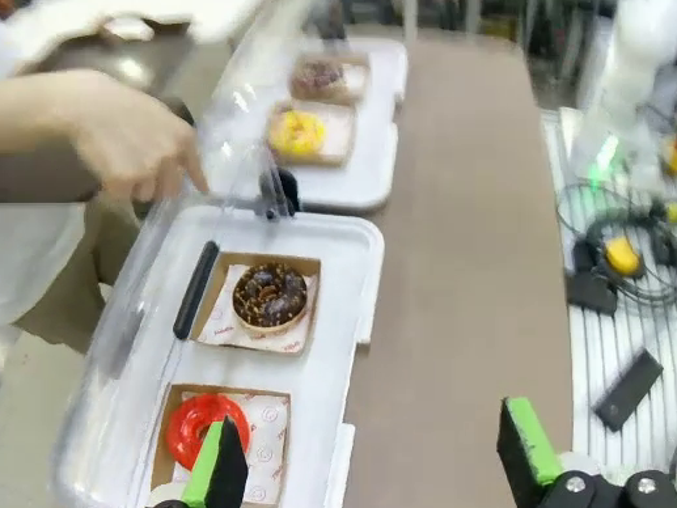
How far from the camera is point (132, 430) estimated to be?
338 mm

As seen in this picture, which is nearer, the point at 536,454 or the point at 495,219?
the point at 536,454

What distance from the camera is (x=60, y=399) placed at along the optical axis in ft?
4.518

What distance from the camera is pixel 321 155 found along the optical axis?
0.734 metres

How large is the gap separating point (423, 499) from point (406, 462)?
4.5cm

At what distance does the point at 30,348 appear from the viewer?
1495 mm

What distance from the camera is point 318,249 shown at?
2.079 ft

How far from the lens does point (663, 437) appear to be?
58.6 cm

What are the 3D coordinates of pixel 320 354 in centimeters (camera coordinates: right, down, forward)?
(-2.1, 11.7, 55.0)

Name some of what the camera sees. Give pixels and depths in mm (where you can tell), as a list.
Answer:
- chocolate donut [270, 295]: 573 mm
- red donut [203, 424]

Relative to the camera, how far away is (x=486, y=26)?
7.703 feet

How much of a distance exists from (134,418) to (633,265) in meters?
0.801

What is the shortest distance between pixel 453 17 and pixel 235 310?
7.625ft

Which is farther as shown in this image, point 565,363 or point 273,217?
point 273,217

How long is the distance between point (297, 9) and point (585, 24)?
2.182 m

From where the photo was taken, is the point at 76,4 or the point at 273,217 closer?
the point at 273,217

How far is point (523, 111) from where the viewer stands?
2.673 feet

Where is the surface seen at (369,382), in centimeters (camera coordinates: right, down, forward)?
(3.7, 14.8, 53.2)
